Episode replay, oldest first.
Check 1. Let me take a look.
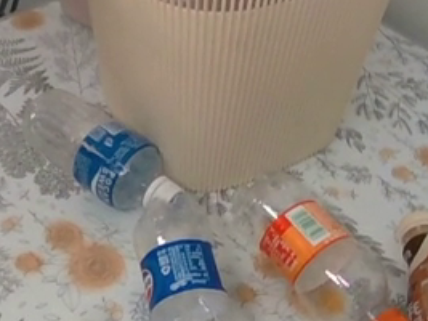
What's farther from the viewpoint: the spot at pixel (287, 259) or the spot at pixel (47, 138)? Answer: spot at pixel (47, 138)
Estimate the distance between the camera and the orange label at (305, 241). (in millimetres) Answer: 473
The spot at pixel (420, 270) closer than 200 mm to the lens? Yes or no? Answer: No
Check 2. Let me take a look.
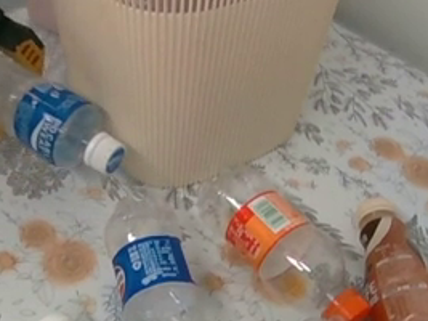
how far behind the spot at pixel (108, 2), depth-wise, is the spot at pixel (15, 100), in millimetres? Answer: 86
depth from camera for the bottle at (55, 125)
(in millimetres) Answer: 509
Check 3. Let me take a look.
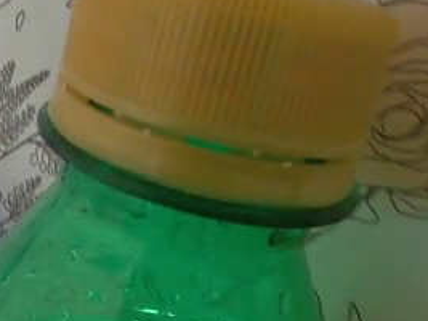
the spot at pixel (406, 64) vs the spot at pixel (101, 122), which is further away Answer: spot at pixel (406, 64)
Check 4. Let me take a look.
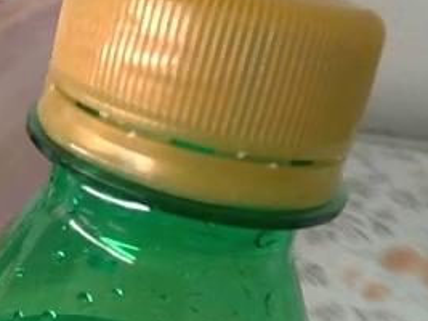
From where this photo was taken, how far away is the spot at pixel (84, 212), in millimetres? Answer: 73
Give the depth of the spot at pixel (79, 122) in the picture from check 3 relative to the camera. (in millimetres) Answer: 64
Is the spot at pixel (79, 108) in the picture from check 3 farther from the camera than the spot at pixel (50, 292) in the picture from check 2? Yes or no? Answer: No
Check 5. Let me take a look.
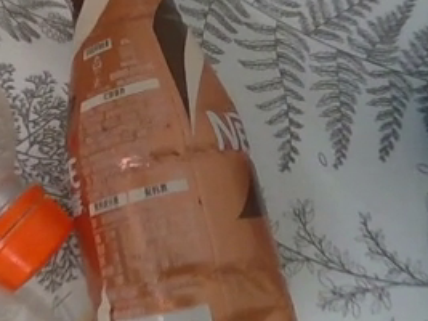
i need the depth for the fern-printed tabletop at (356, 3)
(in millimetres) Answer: 252
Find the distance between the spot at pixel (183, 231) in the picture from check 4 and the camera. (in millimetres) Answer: 72
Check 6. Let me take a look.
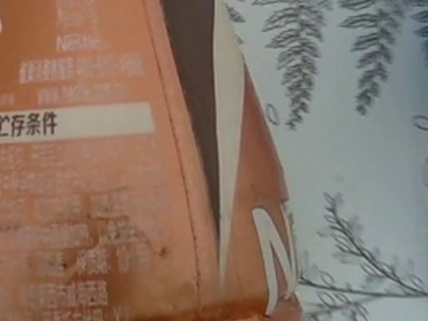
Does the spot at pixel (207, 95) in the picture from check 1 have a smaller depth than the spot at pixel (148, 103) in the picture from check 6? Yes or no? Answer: No
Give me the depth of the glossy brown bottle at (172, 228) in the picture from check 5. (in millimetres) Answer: 169
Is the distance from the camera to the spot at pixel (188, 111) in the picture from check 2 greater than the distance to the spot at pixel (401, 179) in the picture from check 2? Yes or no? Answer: No
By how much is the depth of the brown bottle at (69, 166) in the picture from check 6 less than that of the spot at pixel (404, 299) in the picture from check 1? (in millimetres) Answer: 453
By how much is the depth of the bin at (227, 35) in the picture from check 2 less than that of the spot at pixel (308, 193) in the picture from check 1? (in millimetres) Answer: 111
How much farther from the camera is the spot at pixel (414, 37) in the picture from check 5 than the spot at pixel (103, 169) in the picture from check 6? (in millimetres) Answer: 191
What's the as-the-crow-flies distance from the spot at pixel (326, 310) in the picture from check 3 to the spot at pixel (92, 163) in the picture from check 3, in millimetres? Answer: 50
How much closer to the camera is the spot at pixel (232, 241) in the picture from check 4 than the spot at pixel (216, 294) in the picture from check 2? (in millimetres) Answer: 443
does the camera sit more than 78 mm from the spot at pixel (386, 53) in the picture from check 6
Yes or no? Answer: Yes
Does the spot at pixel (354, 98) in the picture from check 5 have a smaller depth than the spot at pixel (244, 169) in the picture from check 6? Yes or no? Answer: No
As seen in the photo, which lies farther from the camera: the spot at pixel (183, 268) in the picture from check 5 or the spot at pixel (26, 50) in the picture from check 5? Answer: spot at pixel (26, 50) in the picture from check 5
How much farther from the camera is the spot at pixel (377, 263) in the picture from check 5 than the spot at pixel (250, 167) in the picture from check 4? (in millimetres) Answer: 174
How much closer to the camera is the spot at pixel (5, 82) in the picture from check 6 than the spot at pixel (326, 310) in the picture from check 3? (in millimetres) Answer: 32
